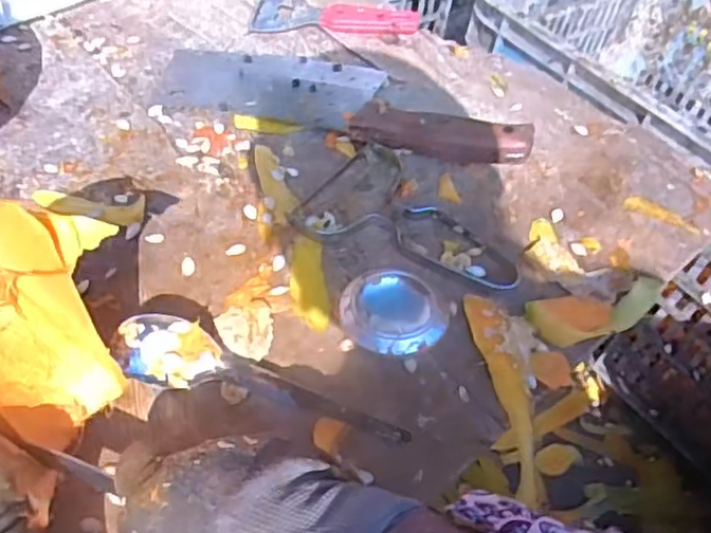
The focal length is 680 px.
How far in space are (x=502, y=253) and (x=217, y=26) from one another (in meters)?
0.33

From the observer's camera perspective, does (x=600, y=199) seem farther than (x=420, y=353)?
Yes

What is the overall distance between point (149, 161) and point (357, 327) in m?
0.20

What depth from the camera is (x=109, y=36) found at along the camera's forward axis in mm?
577

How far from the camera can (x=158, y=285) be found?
414 millimetres

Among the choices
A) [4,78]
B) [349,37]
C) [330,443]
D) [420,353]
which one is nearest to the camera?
[330,443]

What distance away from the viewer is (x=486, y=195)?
0.47 m

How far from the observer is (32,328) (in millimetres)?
309

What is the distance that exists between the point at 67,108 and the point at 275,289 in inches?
9.38

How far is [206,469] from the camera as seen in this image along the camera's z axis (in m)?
0.27

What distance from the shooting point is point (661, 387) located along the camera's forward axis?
654 millimetres

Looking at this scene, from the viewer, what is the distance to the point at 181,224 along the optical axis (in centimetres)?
44.4

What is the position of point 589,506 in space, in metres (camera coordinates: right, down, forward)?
(0.218, 0.223, 0.631)

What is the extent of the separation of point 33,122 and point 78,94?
0.04 meters

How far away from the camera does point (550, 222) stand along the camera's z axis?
0.46 m

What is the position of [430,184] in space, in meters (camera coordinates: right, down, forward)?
(0.052, -0.057, 0.474)

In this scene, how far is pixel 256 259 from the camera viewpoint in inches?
16.82

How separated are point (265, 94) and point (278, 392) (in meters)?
0.25

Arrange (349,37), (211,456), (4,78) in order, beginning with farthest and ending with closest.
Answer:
(349,37), (4,78), (211,456)

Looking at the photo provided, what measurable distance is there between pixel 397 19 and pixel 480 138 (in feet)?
0.59

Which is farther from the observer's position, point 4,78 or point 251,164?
point 4,78

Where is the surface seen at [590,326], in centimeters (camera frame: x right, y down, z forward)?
(13.8, 3.5, 39.9)

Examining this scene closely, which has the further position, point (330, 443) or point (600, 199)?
point (600, 199)
